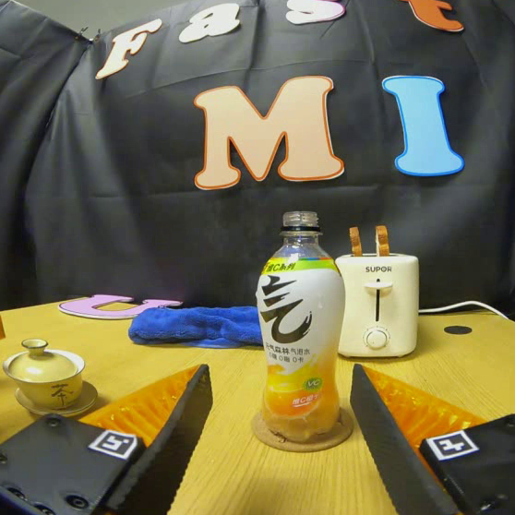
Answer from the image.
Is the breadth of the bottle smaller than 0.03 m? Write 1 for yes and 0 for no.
0

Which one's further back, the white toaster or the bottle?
white toaster

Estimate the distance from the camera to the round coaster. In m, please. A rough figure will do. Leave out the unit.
0.20

